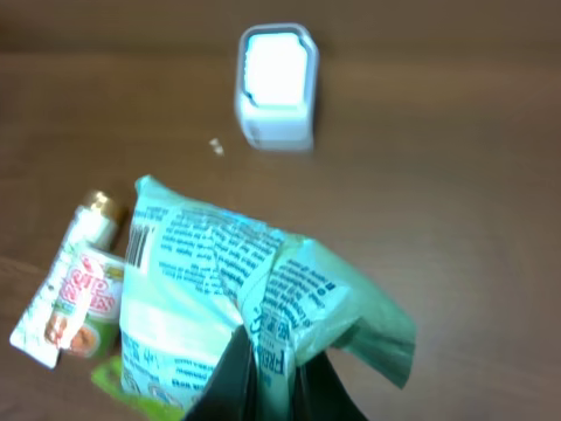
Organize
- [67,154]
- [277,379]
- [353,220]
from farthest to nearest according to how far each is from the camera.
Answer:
[67,154], [353,220], [277,379]

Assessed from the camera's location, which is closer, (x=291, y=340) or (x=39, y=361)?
(x=291, y=340)

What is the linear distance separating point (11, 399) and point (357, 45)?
0.637m

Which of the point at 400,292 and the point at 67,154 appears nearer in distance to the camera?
the point at 400,292

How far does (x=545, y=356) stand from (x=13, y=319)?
61.1cm

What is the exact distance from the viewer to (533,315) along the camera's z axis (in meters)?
0.364

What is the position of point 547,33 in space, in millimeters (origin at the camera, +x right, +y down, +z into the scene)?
(321, -213, 455)

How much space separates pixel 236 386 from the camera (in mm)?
65

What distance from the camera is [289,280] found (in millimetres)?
87

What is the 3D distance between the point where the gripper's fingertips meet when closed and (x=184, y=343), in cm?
2.5

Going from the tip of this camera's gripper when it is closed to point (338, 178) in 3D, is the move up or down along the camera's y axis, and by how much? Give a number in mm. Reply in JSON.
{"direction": "up", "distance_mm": 74}

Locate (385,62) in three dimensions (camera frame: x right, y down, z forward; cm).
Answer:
(14.1, -20.0, 51.2)

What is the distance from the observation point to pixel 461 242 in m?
0.403

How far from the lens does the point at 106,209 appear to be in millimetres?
475

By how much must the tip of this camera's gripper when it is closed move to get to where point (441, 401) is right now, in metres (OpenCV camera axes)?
(0.152, 0.144, 0.259)

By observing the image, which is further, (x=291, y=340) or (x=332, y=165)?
(x=332, y=165)

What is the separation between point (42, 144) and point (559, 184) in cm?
71.1

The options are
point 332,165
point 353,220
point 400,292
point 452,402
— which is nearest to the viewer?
point 452,402

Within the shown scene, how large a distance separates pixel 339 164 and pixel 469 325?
225mm

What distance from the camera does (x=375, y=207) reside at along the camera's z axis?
43.8 cm

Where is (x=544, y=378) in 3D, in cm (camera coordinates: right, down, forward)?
(23.8, 15.2, 34.4)

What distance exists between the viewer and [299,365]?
0.075 meters

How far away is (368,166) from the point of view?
18.11 inches

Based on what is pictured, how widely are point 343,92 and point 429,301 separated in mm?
285

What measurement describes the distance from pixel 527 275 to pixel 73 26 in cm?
74.4

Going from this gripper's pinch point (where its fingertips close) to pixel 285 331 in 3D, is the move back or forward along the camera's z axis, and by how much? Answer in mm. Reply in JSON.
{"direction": "back", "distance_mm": 17}

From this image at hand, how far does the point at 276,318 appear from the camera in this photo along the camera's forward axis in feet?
0.264
